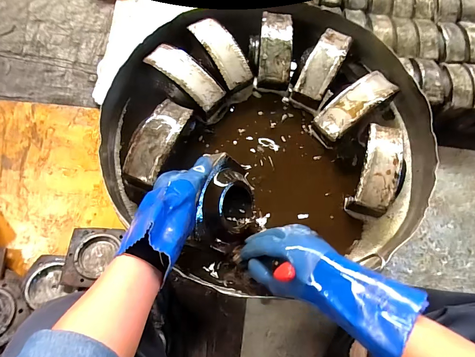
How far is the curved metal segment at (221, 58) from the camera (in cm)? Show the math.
Endpoints: (201, 20), (244, 84)
True size ≈ 15.4 cm
Size in pixels = sqrt((244 - 201)^2 + (84 - 20)^2) = 77 px
Focal length ≈ 290 px
Depth = focal length * true size / size in pixels = 290 * 15.4 / 77 = 58.0 cm
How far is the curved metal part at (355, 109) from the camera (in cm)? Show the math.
Endpoints: (319, 131), (386, 78)
True size ≈ 16.3 cm
Size in pixels = sqrt((386 - 319)^2 + (131 - 78)^2) = 85 px
Depth = focal length * true size / size in pixels = 290 * 16.3 / 85 = 55.6 cm
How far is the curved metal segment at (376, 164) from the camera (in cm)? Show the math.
Endpoints: (395, 128), (366, 215)
True size ≈ 16.4 cm
Size in pixels = sqrt((395 - 366)^2 + (215 - 128)^2) = 92 px
Depth = focal length * true size / size in pixels = 290 * 16.4 / 92 = 51.7 cm
